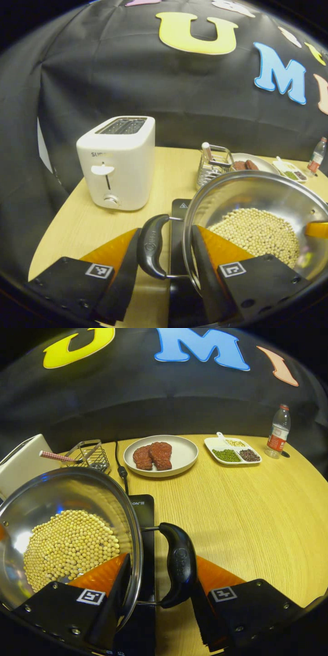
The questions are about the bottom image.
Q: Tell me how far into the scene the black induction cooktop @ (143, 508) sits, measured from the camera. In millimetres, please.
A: approx. 218 millimetres
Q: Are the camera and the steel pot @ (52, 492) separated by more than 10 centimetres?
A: yes
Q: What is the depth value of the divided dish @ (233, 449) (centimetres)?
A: approx. 40.6 centimetres
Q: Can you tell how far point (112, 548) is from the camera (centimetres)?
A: approx. 16.5 centimetres
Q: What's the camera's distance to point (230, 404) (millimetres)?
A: approx. 404 millimetres
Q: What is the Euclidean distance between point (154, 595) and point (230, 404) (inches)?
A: approx. 24.7 inches
